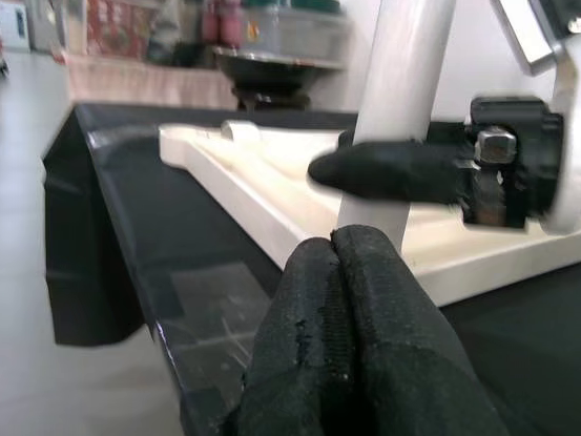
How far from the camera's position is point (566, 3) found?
15.2 cm

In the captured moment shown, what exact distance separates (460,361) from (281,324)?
2.7 cm

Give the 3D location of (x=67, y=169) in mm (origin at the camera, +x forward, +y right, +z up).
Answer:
(694, -359, 79)

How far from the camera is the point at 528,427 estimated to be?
203mm

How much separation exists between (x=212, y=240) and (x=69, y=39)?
1063 millimetres

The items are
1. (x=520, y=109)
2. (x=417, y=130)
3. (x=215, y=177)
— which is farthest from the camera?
(x=215, y=177)

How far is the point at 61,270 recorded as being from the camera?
796mm

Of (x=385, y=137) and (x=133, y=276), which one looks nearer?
(x=385, y=137)

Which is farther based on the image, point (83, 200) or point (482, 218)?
point (83, 200)

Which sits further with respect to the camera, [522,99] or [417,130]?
[417,130]

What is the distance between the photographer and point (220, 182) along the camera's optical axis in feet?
1.210

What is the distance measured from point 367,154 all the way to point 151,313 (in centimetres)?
15.2

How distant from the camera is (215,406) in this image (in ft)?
0.625

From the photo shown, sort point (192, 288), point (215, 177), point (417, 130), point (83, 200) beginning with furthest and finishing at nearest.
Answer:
point (83, 200) > point (215, 177) > point (192, 288) > point (417, 130)

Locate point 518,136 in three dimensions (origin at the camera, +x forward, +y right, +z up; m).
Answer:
(0.159, 0.089, 0.032)

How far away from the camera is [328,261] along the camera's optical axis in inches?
3.17

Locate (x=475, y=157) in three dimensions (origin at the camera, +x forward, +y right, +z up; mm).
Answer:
(171, 76, 25)

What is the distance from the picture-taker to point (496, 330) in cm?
26.5

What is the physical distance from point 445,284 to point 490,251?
0.045 meters

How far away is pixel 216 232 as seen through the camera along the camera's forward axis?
335mm

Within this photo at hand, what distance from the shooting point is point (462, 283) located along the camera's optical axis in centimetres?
27.3

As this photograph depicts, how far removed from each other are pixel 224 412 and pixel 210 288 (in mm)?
93

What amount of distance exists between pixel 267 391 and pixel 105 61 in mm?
1248
